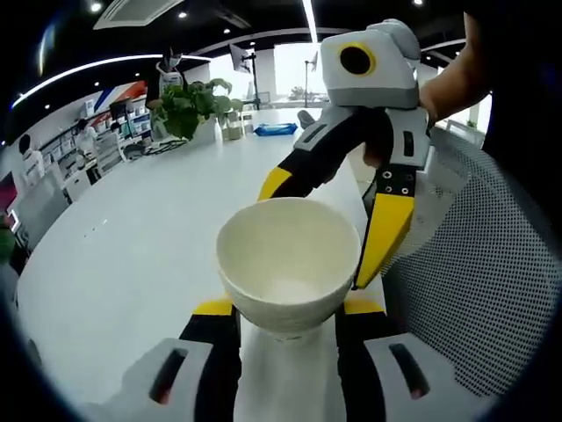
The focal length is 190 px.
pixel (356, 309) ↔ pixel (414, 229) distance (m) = 0.22
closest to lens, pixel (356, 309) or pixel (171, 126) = pixel (356, 309)
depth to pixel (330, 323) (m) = 0.15
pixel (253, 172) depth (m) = 0.43
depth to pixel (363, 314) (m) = 0.08
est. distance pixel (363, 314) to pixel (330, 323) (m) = 0.09
